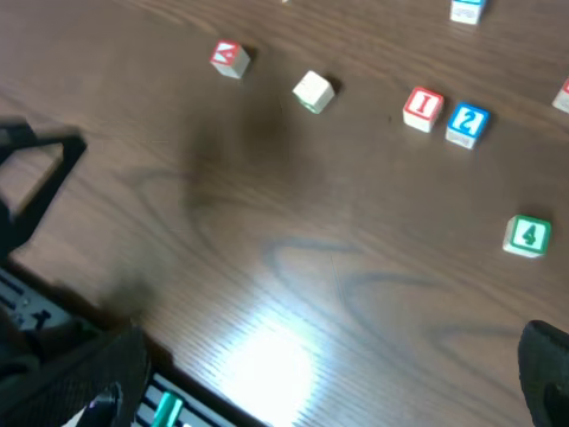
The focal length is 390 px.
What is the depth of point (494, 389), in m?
0.345
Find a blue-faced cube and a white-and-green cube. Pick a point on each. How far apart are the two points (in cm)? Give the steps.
Blue-faced cube: pixel (470, 118), depth ≈ 37.1 cm
White-and-green cube: pixel (528, 230), depth ≈ 33.9 cm
Offset in the image plane ≈ 11.4 cm
Depth offset = 37.1 - 33.9 = 3.2 cm
Straight-line distance = √(offset in the image plane² + depth offset²) = √(11.4² + 3.2²) = 11.8 cm
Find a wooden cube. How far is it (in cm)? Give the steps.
Pixel: (230, 59)
Opposite edges: (214, 51), (247, 67)
Apparent span = √((247 - 214)² + (67 - 51)²) = 37 px
True span ≈ 4.2 cm
Depth = focal length × true span / apparent span = 390 × 4.2 / 37 = 44.3 cm
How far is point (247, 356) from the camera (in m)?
0.405
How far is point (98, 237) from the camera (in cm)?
48.1
